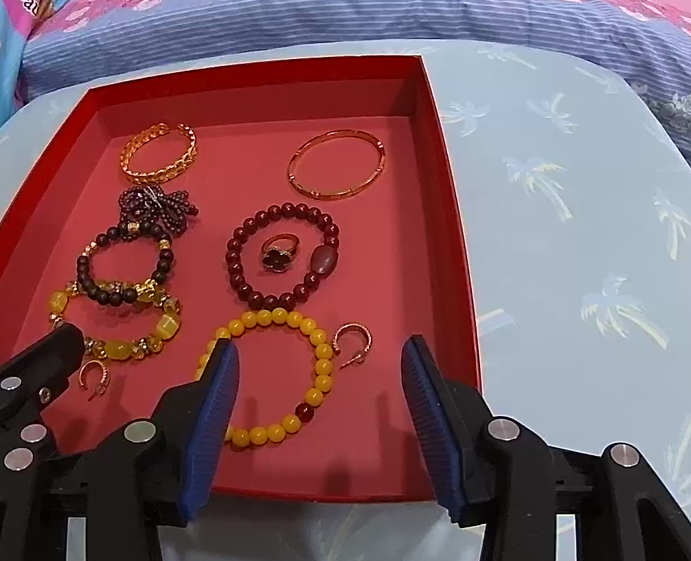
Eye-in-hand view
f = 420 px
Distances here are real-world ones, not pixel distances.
point-to-point distance the spot at pixel (97, 225)–the spot at pixel (283, 55) - 8.8 in
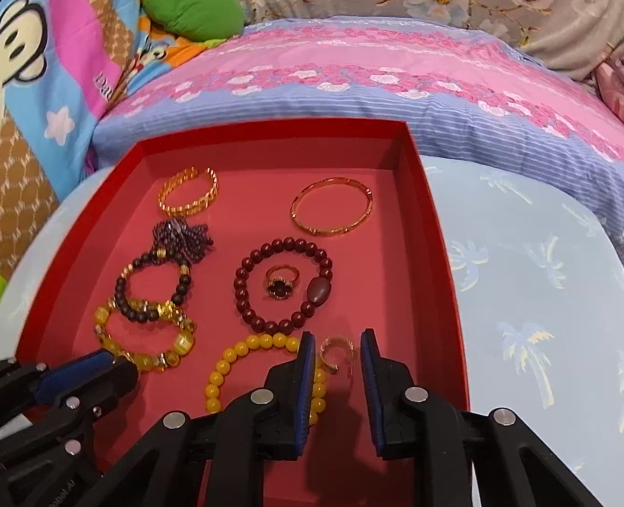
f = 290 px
point-to-point distance the spot at pixel (146, 58)–the spot at pixel (200, 41) - 8.1 in
